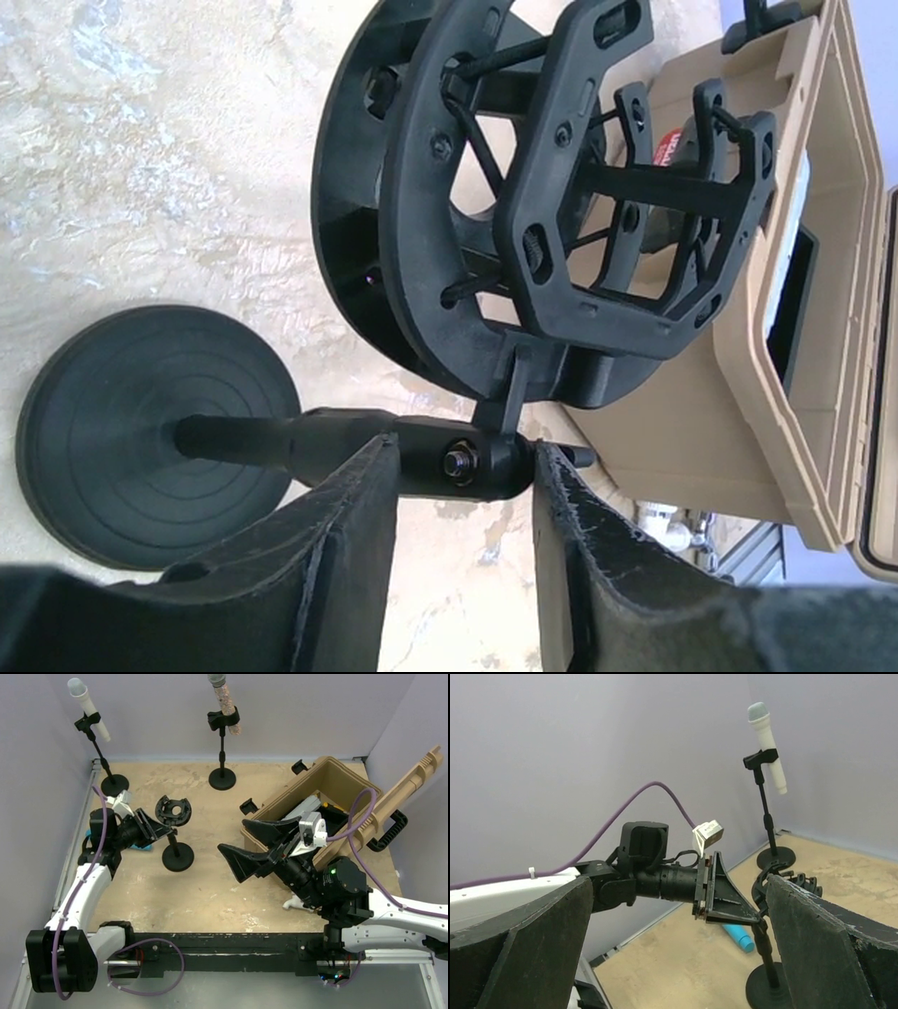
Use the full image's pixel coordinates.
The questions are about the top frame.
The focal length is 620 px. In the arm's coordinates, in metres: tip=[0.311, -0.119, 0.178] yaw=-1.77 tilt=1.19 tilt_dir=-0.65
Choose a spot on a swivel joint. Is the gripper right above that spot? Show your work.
Swivel joint: pixel (462, 458)
Going straight down, the gripper lands at: (465, 453)
Offset right in the picture ≈ -0.005 m
Offset up in the picture ≈ -0.002 m
Picture right, in the arm's axes = (cos(yaw), sin(yaw)) = (cos(-1.77), sin(-1.77)) = (-0.198, -0.980)
Picture up, in the arm's axes = (-sin(yaw), cos(yaw)) = (0.980, -0.198)
Move = offset right × picture right + offset up × picture up = -0.005 × (-0.198, -0.980) + (-0.002) × (0.980, -0.198) = (-0.001, 0.005) m
New position = tip + move = (0.311, -0.119) + (-0.001, 0.005) = (0.310, -0.114) m
Distance to move = √((-0.001)² + 0.005²) = 0.005 m
Lined up (within 0.02 m)? 0.005 < 0.02, so yes
